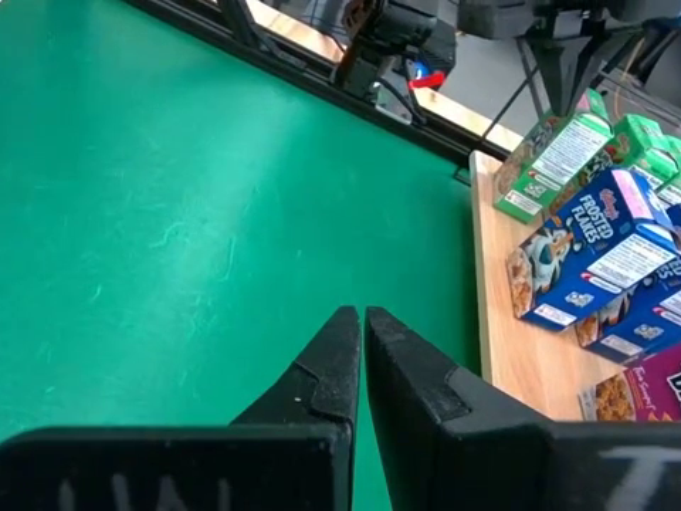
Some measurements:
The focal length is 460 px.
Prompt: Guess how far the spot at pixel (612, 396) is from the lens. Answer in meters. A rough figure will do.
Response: The camera is 0.33 m from the spot at pixel (612, 396).

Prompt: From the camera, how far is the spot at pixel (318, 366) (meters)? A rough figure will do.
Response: It's roughly 0.07 m from the lens.

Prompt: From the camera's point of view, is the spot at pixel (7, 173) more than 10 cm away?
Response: Yes

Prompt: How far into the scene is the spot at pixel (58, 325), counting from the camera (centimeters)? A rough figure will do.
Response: I'd estimate 28 cm.

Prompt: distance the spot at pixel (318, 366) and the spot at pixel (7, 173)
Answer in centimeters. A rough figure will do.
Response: About 36 cm.

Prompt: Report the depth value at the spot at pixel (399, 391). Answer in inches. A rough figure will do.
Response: Roughly 3 in from the viewpoint.

